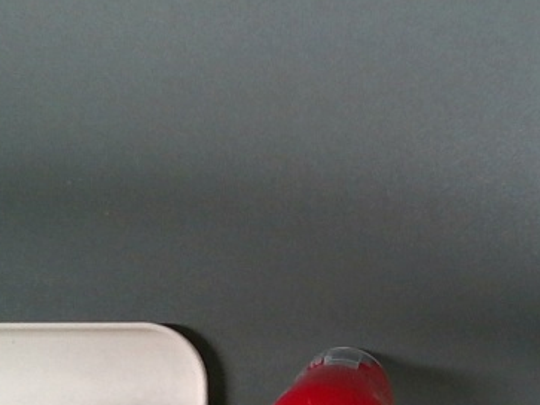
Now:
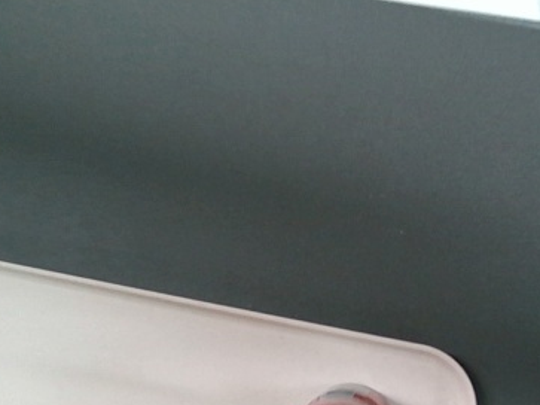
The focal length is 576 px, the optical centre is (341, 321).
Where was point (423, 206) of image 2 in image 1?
[114, 181]
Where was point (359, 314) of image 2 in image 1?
[75, 305]
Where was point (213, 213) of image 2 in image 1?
out of view
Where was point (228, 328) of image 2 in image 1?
out of view
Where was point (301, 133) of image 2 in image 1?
out of view
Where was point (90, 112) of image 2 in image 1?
out of view
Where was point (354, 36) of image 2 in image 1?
[5, 11]
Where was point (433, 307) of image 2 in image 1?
[146, 283]
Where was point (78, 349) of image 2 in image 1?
out of view
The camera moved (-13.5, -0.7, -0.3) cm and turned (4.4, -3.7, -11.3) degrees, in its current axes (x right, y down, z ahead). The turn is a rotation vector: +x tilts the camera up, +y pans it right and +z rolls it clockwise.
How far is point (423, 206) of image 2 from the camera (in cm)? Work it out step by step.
In image 1: (114, 181)
Lens distortion: small
With the camera's turn undone = (114, 181) rotated by (-4.4, 3.7, 11.3) degrees = (185, 193)
Disparity in x = 185 − 423 = -238 px
Pixels from centre = 185 − 341 = -156 px
Depth = (focal length × move right − pixels from centre × move ahead) ÷ disparity = (576 × (-13.5) − (-156) × (-0.3)) ÷ (-238) = (-7776 − 46.8) ÷ (-238) = -7822.8 ÷ (-238) = 32.9 cm
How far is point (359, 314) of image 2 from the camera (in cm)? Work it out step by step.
In image 1: (75, 305)
Lens distortion: small
With the camera's turn undone = (75, 305) rotated by (-4.4, 3.7, 11.3) degrees = (123, 302)
Disparity in x = 123 − 359 = -236 px
Pixels from centre = 123 − 341 = -218 px
Depth = (focal length × move right − pixels from centre × move ahead) ÷ disparity = (576 × (-13.5) − (-218) × (-0.3)) ÷ (-236) = (-7776 − 65.4) ÷ (-236) = -7841.4 ÷ (-236) = 33.2 cm
